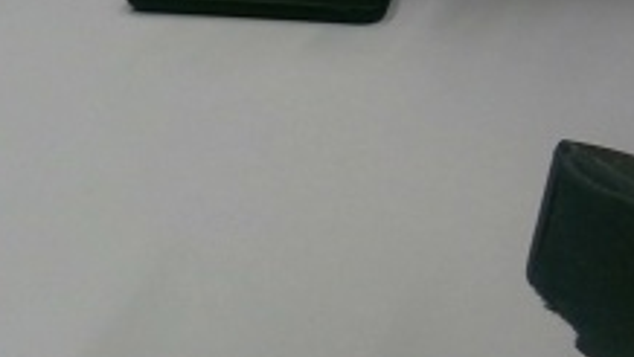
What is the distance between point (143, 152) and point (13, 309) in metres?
0.10

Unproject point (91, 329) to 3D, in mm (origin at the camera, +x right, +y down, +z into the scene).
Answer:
(-77, 52, 205)

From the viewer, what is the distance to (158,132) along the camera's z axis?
0.30 metres

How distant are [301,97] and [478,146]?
87mm

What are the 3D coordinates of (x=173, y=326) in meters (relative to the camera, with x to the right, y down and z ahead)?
(-0.048, 0.050, 0.207)

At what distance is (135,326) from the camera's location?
0.678ft

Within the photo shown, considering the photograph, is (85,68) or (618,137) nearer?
(618,137)

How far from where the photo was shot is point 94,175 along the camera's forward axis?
271 mm

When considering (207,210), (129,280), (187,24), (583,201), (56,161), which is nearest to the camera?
(583,201)

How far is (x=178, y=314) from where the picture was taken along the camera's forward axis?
21.0cm

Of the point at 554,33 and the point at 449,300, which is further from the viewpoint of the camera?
the point at 554,33

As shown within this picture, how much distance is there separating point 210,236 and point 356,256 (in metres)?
0.06

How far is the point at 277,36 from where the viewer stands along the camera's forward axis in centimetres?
36.6

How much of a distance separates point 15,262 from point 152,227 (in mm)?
55

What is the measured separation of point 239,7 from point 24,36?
0.463 ft

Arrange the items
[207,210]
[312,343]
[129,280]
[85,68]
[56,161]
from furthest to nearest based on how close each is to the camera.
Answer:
[85,68] > [56,161] > [207,210] > [129,280] > [312,343]

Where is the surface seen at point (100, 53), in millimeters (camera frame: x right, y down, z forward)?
(-128, -74, 360)

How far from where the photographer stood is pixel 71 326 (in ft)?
0.68

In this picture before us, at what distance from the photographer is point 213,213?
250 mm

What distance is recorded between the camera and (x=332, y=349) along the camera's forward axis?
0.20 m

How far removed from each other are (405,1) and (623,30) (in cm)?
11.3

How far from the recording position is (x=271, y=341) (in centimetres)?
20.2
